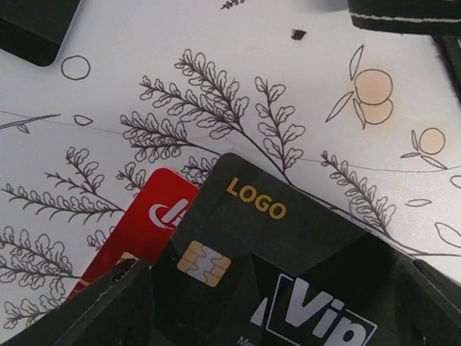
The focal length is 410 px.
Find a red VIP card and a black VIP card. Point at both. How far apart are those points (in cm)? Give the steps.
Red VIP card: at (137, 240), depth: about 9.8 cm
Black VIP card: at (273, 273), depth: about 10.1 cm
Gap in the image plane: about 3.4 cm
Depth gap = 10.1 - 9.8 = 0.3 cm
Straight-line distance = sqrt(gap in the image plane^2 + depth gap^2) = sqrt(3.4^2 + 0.3^2) = 3.4 cm
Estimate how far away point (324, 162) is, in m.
0.099
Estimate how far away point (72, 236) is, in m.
0.097
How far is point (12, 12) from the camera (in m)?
0.088
